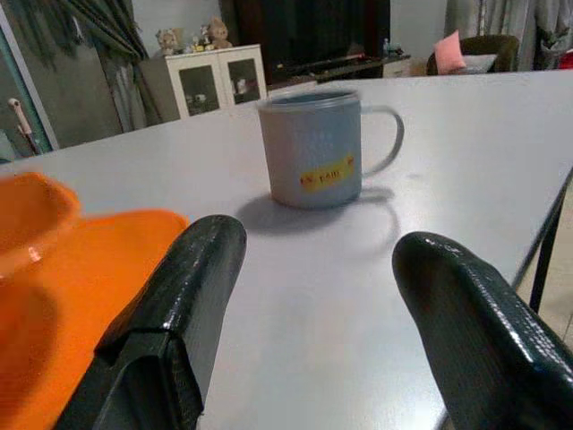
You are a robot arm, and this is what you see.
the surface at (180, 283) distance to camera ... 6.8 centimetres
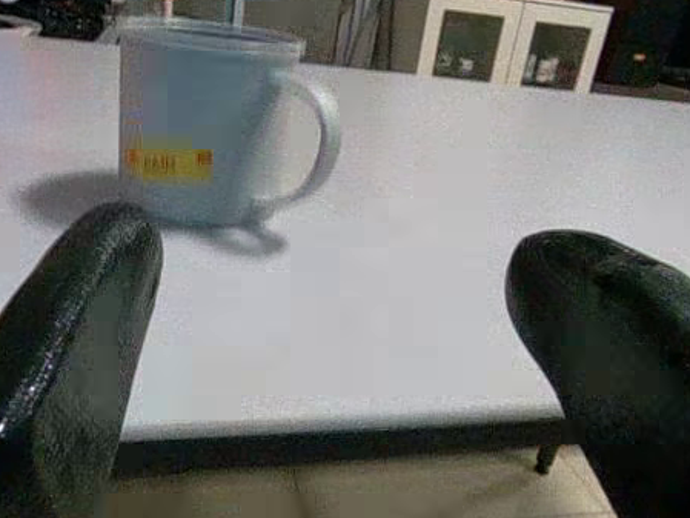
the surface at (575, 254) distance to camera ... 8.7 centimetres
